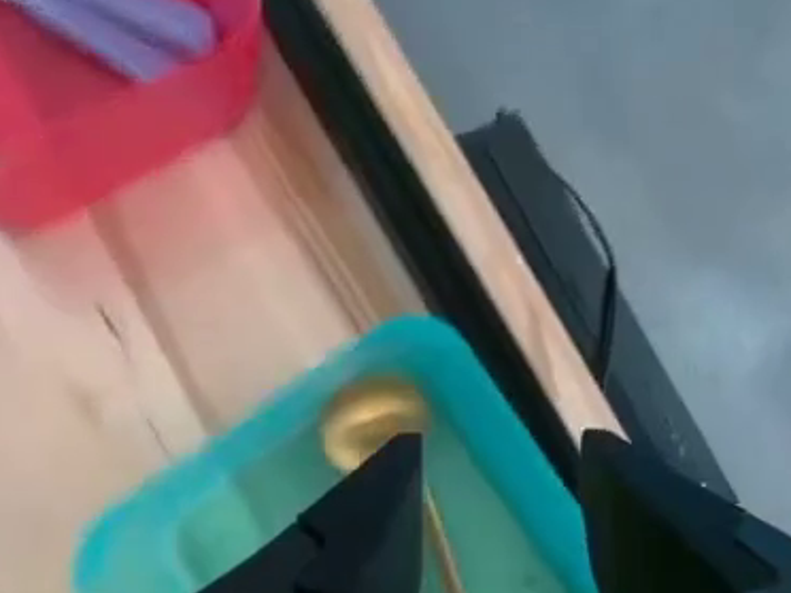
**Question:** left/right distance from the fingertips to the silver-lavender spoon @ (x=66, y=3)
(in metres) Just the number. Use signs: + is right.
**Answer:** -0.153

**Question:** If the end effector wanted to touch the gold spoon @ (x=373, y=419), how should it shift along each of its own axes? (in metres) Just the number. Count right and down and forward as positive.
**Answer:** -0.034, 0.052, 0.117

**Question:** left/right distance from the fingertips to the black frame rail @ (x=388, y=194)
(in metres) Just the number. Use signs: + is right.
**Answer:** -0.032

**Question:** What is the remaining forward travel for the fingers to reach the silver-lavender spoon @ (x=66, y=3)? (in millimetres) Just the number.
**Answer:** 191

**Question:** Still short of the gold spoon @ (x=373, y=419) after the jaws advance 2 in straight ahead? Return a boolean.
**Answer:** True

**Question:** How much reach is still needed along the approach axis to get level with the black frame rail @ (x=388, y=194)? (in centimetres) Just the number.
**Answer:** 18.0

